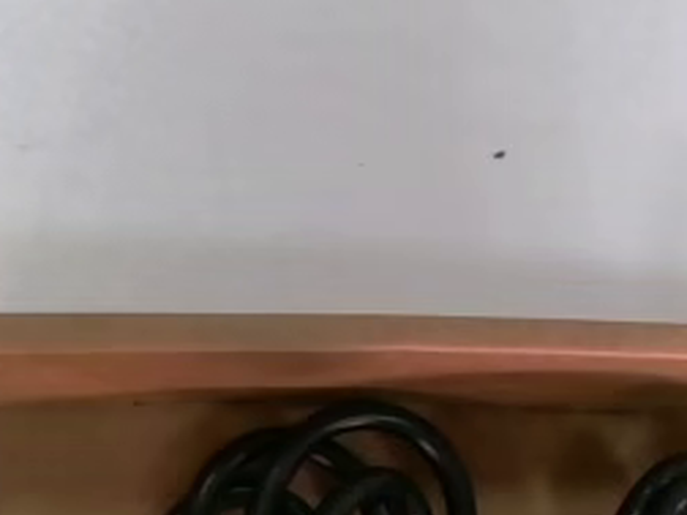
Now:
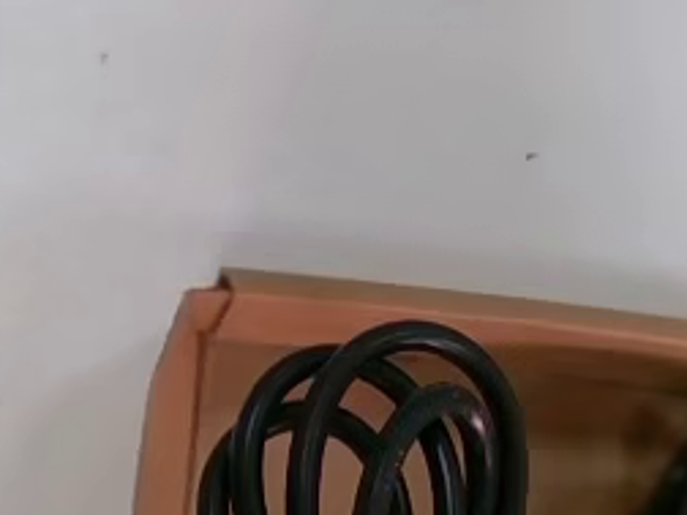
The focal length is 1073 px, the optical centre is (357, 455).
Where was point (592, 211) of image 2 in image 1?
[567, 208]
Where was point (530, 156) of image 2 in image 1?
[490, 139]
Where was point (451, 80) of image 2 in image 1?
[392, 42]
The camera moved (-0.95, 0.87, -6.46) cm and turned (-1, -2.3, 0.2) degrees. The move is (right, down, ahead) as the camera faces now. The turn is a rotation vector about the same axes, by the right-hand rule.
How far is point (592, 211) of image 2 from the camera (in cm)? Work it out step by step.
Same point in image 1: (567, 208)
Lens distortion: small
With the camera's turn undone = (567, 208) rotated by (1, 2.3, -0.2) degrees = (612, 185)
Parallax in y = 185 - 211 = -26 px
Pixels from centre = 185 - 455 = -270 px
Depth = (focal length * move down - pixels from centre * move ahead) / parallax = (1073 * 0.87 - (-270) * (-6.46)) / (-26) = (933.51 - 1744.2) / (-26) = -810.69 / (-26) = 31.2 cm
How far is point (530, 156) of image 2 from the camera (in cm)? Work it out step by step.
Same point in image 1: (490, 139)
Lens distortion: small
With the camera's turn undone = (490, 139) rotated by (1, 2.3, -0.2) degrees = (534, 116)
Parallax in y = 116 - 156 = -40 px
Pixels from centre = 116 - 455 = -339 px
Depth = (focal length * move down - pixels from centre * move ahead) / parallax = (1073 * 0.87 - (-339) * (-6.46)) / (-40) = (933.51 - 2189.94) / (-40) = -1256.43 / (-40) = 31.4 cm
